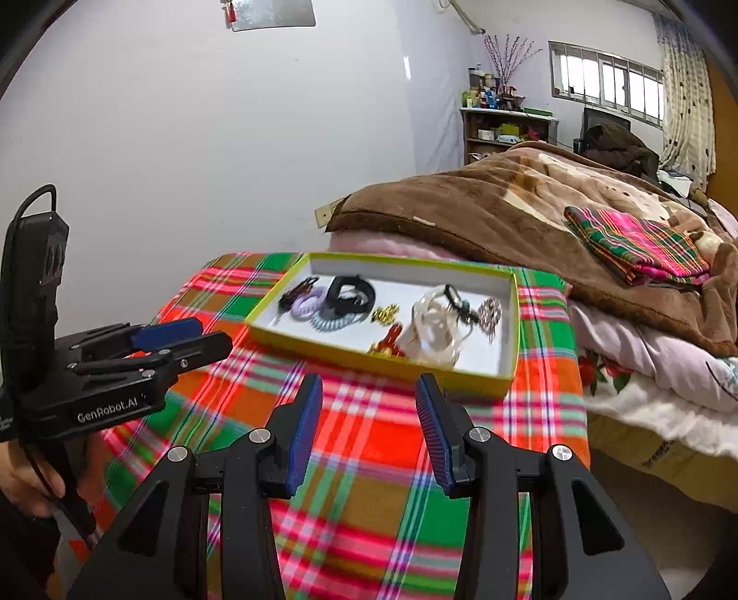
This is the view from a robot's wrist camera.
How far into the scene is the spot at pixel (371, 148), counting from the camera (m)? 1.282 m
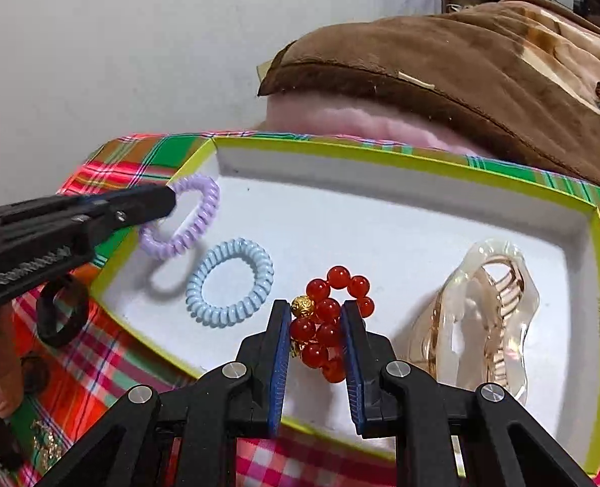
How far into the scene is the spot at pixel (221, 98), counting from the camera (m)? 0.919 m
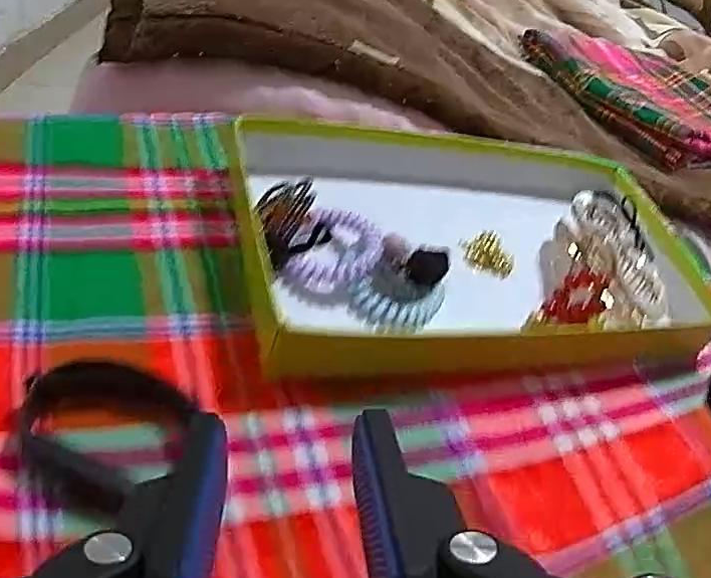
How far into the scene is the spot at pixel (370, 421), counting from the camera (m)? 0.116 m
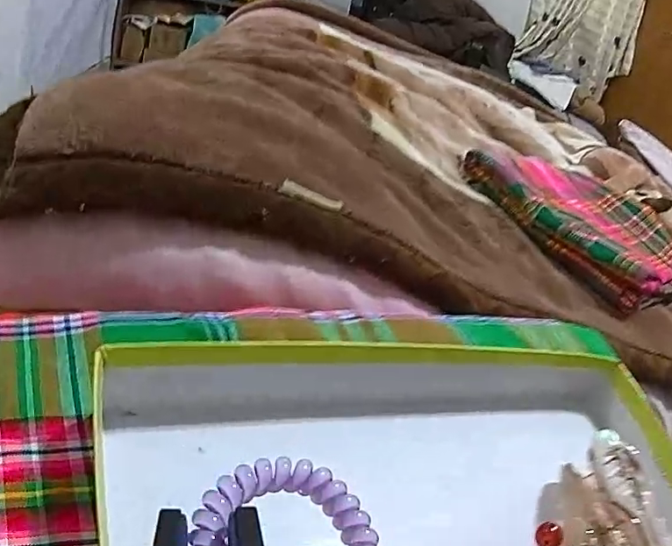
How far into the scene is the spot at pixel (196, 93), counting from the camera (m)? 0.385 m
